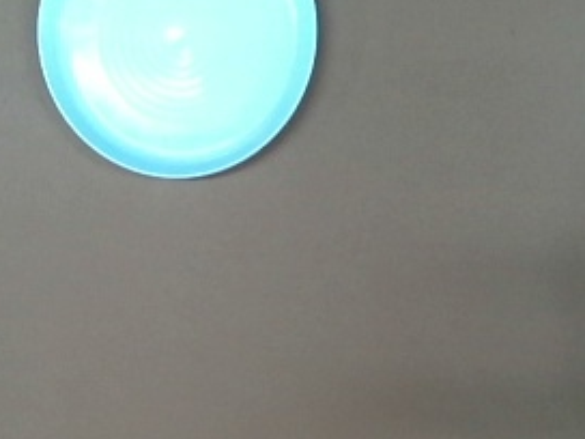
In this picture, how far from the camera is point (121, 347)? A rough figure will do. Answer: Somewhere near 597 mm.
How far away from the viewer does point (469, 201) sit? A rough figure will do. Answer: It's about 587 mm away.
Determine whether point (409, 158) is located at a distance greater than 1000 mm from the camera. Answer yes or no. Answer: No.
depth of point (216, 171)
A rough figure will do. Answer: 570 mm.
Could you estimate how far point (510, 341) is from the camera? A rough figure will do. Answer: 593 mm or so.
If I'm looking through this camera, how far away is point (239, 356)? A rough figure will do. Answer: Its depth is about 597 mm.
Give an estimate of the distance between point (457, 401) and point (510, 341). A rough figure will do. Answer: Around 57 mm, point to point.
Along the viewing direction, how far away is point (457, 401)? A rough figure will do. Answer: About 597 mm.
